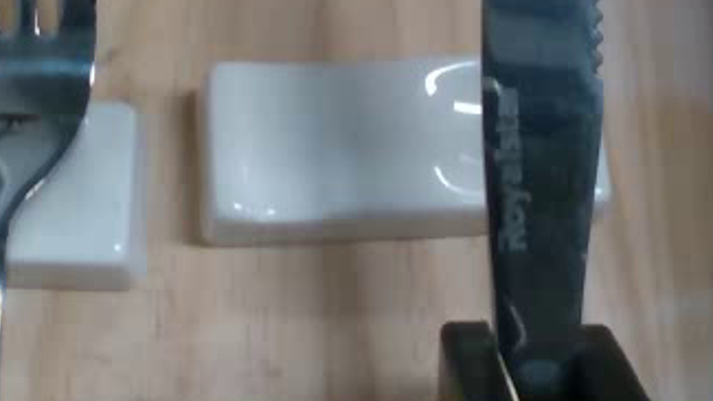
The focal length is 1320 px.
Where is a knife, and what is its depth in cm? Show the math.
Position in the image: (542, 95)
Edges: (483, 18), (597, 18)
Apparent size = 597 - 483 = 114 px
Physical size ≈ 1.4 cm
Depth = focal length · physical size / apparent size = 1320 · 1.4 / 114 = 16.2 cm
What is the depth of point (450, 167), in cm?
24.6
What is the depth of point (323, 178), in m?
0.244
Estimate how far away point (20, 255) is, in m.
0.236
